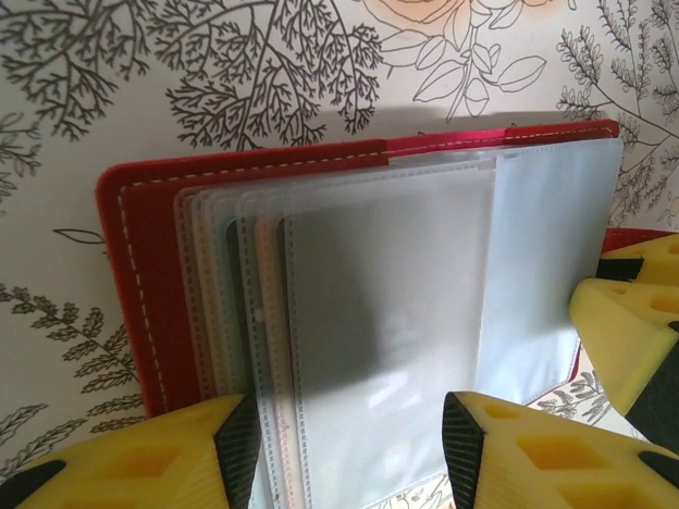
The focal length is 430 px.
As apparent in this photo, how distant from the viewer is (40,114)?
6.9cm

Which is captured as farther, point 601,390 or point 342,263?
point 601,390

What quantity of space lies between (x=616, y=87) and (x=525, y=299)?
8.2 centimetres

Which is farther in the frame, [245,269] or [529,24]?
[529,24]

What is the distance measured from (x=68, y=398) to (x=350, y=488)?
0.236ft

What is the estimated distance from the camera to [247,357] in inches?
3.48

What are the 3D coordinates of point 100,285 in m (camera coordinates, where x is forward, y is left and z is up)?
(0.080, 0.045, -0.006)

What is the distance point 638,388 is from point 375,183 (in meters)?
0.100

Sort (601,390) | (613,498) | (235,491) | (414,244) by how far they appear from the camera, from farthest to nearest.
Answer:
1. (601,390)
2. (414,244)
3. (235,491)
4. (613,498)

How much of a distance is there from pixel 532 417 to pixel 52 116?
9.7 cm

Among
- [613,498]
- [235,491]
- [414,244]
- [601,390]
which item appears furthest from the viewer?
[601,390]

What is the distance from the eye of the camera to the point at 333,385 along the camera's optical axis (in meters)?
0.099

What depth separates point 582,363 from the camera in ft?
0.602

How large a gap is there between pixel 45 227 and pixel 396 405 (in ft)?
0.288

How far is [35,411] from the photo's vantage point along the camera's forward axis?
8.0 centimetres

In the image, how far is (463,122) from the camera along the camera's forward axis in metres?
0.115

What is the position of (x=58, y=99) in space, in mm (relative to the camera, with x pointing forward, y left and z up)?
(70, 47, 26)

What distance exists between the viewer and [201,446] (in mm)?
67

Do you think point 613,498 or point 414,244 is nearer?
point 613,498

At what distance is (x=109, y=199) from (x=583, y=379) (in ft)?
0.654

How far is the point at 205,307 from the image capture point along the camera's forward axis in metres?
0.083

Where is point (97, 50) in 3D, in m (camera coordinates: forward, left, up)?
(0.071, 0.041, 0.034)

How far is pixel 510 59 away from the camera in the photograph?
0.117 meters
